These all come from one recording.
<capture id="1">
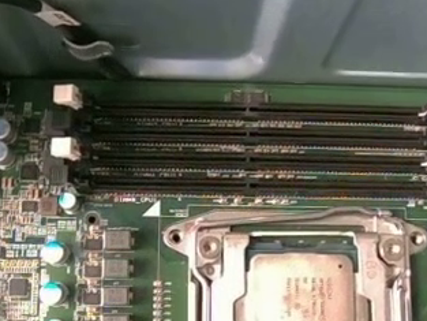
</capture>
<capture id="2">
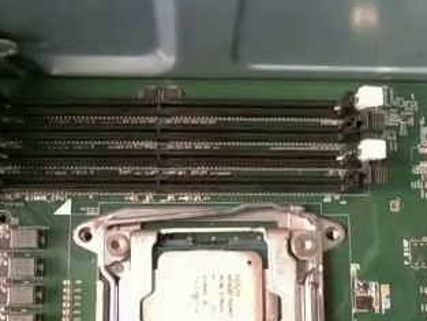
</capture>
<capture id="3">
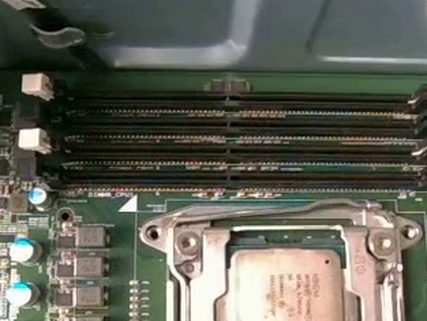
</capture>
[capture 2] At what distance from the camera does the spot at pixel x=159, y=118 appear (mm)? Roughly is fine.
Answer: approx. 219 mm
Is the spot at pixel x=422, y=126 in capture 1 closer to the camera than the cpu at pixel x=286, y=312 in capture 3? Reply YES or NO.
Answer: NO
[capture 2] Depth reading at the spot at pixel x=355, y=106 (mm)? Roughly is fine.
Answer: approx. 211 mm
